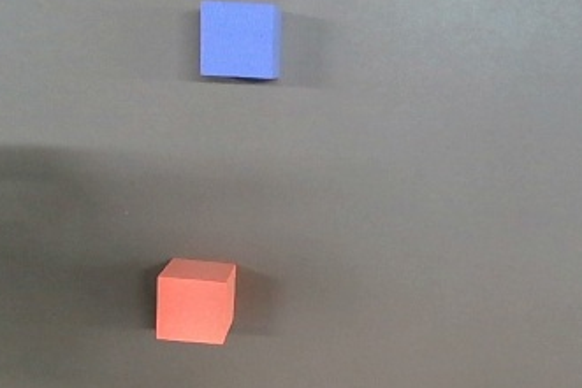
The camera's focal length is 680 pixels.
1. After a top-bottom mirror of this image, would the orange block at (196, 288) sit in the left or right half?
left
2. After the wrist spins the camera 180 degrees about its viewing axis, where does the orange block at (196, 288) appear, right or left?
right
